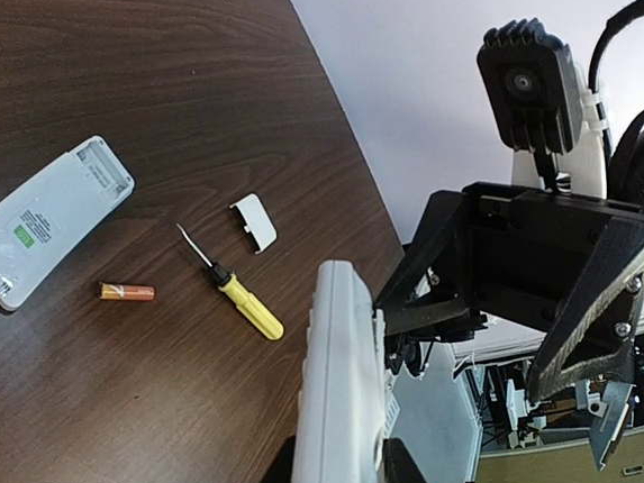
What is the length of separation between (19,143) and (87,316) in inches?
5.16

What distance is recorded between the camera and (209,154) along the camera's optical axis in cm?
36.2

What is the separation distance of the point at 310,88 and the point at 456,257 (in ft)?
1.621

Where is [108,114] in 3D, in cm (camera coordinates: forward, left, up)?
(27.1, 17.9, 10.8)

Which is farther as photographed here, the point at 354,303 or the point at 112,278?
the point at 112,278

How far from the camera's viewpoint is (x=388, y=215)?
28.17 inches

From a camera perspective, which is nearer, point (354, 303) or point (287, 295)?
point (354, 303)

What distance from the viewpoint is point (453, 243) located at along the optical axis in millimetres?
179

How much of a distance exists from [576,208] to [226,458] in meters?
0.304

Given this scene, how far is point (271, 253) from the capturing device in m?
0.403

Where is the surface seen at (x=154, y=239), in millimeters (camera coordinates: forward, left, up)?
(284, 134, 2)

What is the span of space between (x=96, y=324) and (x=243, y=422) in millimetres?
154

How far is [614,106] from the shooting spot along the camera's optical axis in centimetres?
50.6

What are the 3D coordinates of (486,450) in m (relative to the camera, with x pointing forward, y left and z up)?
(2.677, -1.392, -1.788)

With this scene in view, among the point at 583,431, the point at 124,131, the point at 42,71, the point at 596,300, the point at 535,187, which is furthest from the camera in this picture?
the point at 583,431

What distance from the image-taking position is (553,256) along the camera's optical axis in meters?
0.156

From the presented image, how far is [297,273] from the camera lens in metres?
0.429

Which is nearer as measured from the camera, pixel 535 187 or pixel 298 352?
pixel 535 187

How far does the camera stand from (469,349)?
0.804 metres

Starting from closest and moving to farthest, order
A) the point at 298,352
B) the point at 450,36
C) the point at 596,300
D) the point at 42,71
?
the point at 596,300
the point at 42,71
the point at 298,352
the point at 450,36

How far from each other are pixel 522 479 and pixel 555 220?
2944 millimetres

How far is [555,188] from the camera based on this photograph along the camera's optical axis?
0.520ft

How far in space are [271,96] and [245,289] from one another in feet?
0.907
